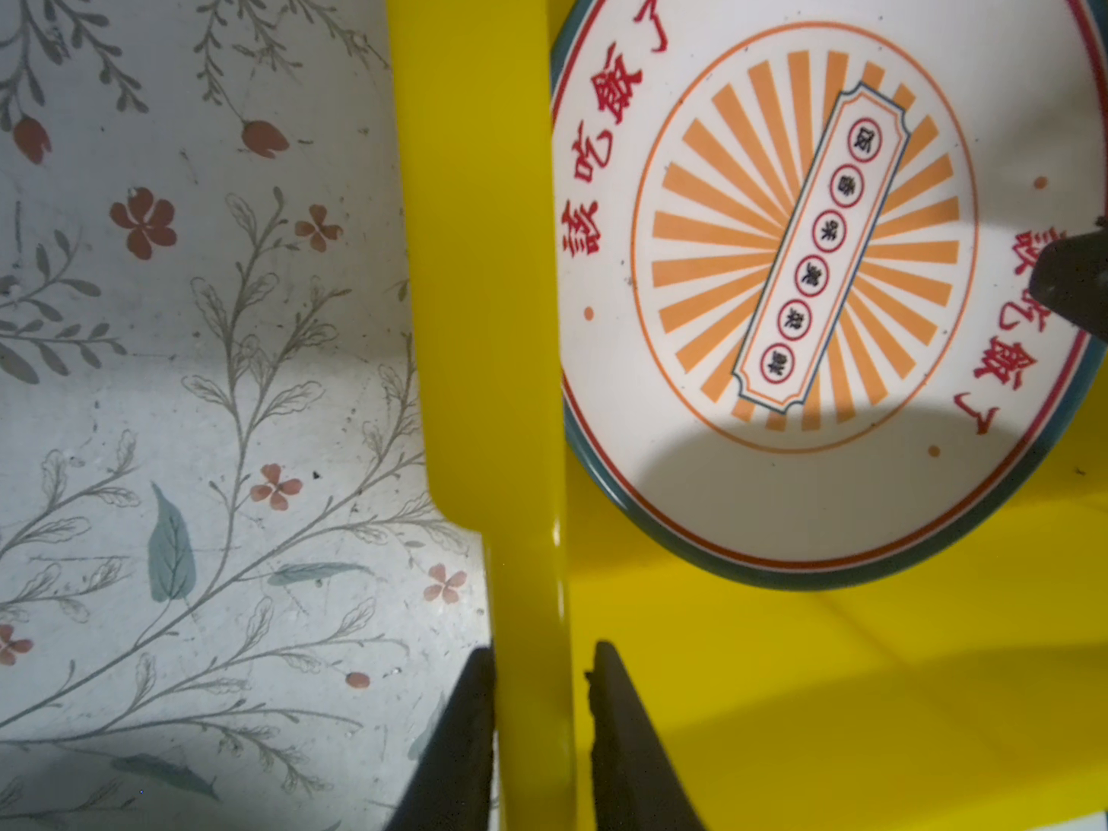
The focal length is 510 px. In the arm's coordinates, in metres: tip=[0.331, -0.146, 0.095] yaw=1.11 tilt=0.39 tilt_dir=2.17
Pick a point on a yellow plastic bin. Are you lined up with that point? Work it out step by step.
Yellow plastic bin: pixel (1008, 689)
Going straight down, the gripper lands at: (536, 677)
Offset right in the image ~ 0.119 m
Offset up in the image ~ -0.024 m
Image right, in the arm's axes = (cos(yaw), sin(yaw)) = (cos(1.11), sin(1.11)) = (0.445, 0.896)
Image up, in the arm's axes = (-sin(yaw), cos(yaw)) = (-0.896, 0.445)
Move = offset right * image right + offset up * image up = 0.119 * (0.445, 0.896) + (-0.024) * (-0.896, 0.445) = (0.074, 0.096) m
New position = tip + move = (0.331, -0.146) + (0.074, 0.096) = (0.405, -0.050) m
Distance to move = sqrt(0.074**2 + 0.096**2) = 0.121 m
Lined up (within 0.02 m)? 0.121 >= 0.02, so no
